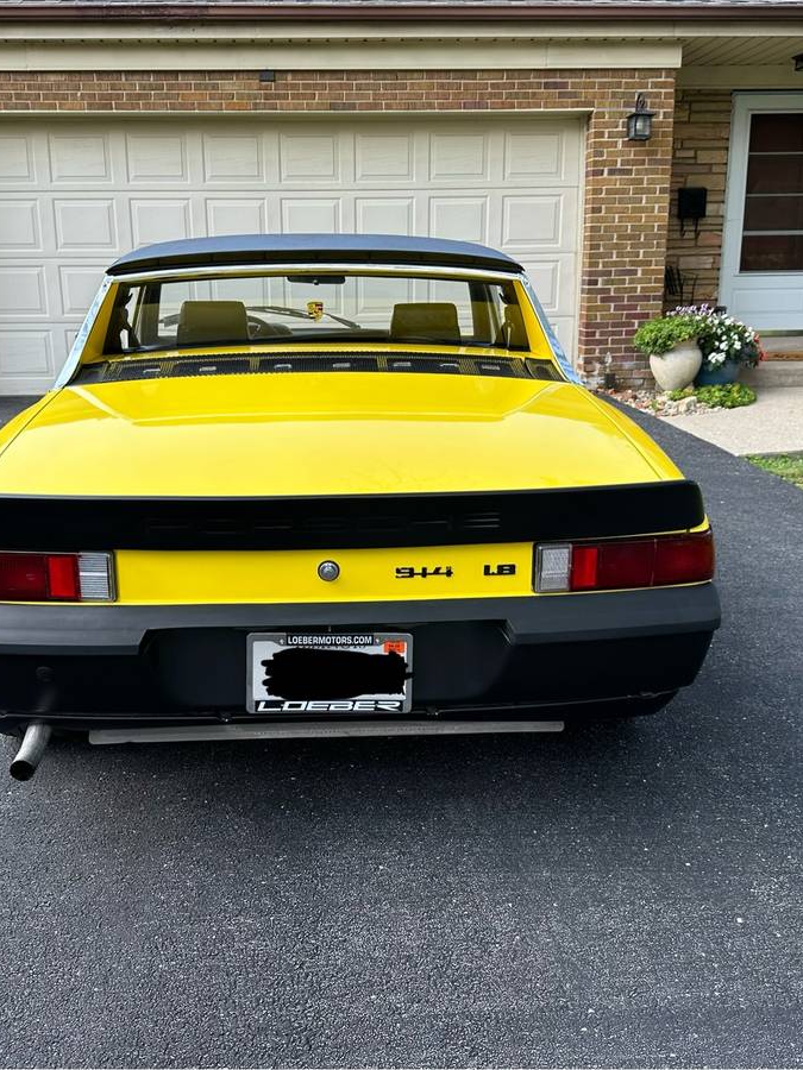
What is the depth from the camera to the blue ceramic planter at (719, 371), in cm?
881.2
